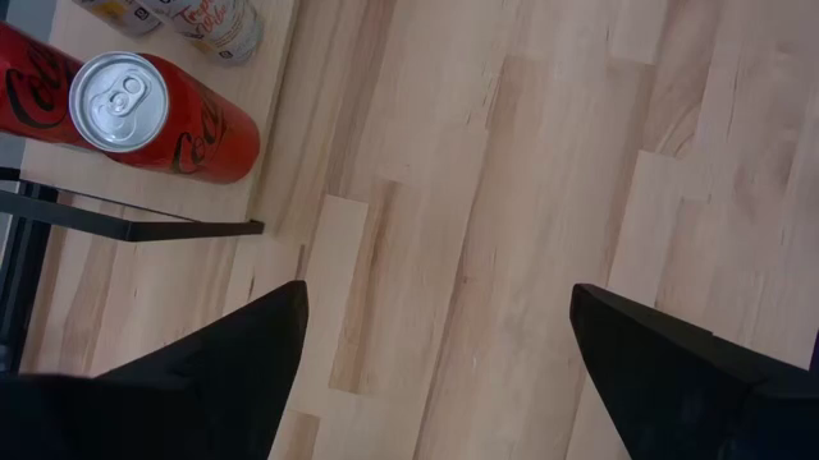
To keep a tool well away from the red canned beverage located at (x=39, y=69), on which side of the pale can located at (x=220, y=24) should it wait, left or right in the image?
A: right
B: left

A: right

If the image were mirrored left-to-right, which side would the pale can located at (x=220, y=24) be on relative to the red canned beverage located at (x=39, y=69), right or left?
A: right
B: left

B: left

